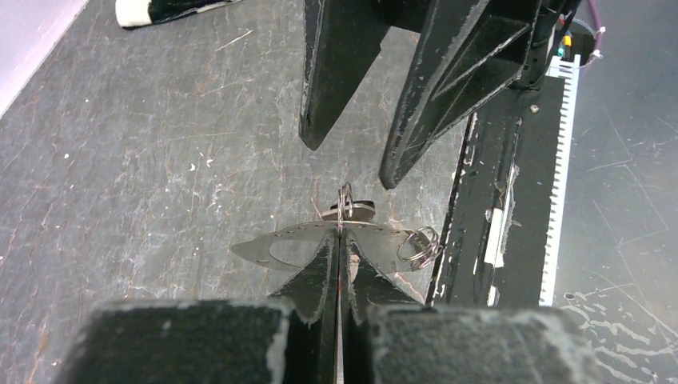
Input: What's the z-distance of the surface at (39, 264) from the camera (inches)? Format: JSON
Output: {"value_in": 17.7}
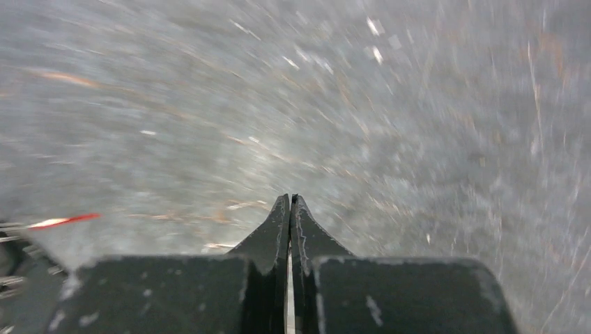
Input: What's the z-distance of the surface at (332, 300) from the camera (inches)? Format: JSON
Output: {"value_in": 1.2}
